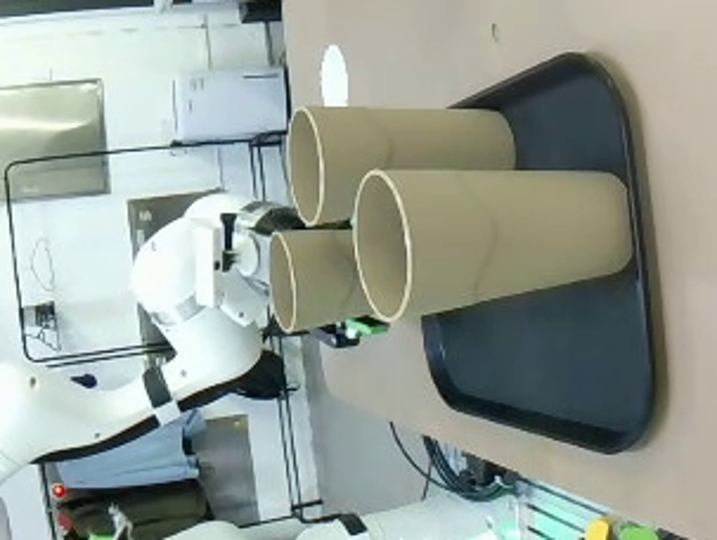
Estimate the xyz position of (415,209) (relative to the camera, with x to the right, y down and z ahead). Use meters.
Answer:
(0.030, -0.032, 0.450)

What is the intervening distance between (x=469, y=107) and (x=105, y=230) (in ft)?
12.444

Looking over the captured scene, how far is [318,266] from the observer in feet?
2.256

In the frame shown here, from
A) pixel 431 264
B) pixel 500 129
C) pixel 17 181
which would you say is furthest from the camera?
pixel 17 181

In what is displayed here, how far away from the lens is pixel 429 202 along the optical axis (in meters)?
0.455

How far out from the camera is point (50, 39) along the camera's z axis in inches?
164.77

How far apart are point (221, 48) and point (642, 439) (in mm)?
4222

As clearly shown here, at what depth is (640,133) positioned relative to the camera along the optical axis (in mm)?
497

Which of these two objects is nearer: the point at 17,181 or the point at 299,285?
the point at 299,285

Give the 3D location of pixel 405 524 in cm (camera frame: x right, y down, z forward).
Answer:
(5.8, 31.0, 101.6)

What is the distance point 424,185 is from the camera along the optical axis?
46.2 centimetres

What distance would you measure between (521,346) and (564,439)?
0.096m

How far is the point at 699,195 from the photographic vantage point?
45.4 centimetres

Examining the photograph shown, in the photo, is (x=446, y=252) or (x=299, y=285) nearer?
(x=446, y=252)

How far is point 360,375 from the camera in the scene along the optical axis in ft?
3.458

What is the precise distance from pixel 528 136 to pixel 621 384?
0.639 ft

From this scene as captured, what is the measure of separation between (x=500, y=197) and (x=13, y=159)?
160.62 inches

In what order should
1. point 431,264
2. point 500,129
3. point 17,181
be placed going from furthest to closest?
point 17,181 > point 500,129 > point 431,264

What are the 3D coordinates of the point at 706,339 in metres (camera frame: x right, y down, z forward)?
(0.198, 0.038, 0.461)

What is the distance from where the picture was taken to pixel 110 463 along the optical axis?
12.905ft

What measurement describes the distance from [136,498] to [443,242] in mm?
3829

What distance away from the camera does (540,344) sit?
63.7 centimetres
